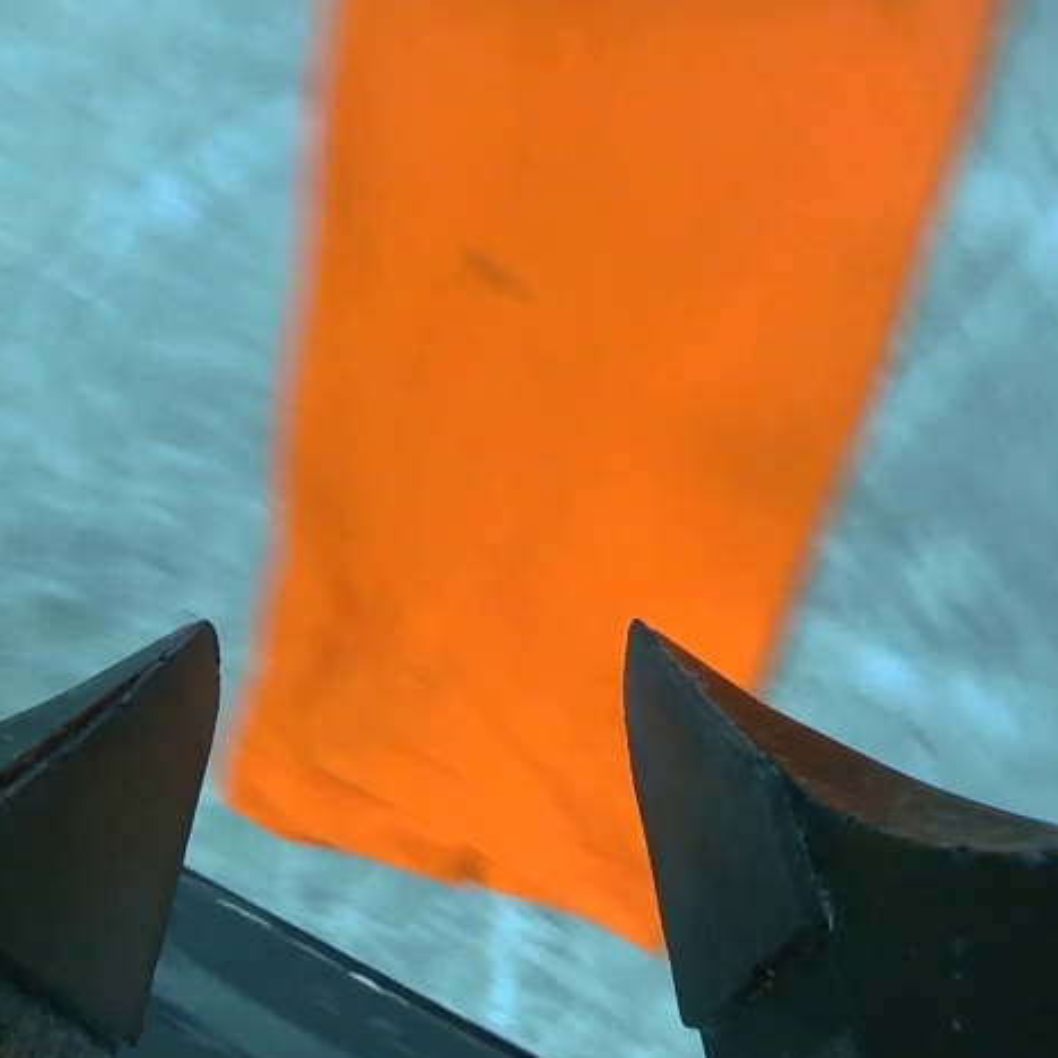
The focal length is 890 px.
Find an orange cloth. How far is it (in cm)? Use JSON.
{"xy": [624, 225], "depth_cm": 27.4}
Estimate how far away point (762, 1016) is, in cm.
8.3
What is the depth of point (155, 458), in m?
0.357
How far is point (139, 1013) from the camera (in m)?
0.115
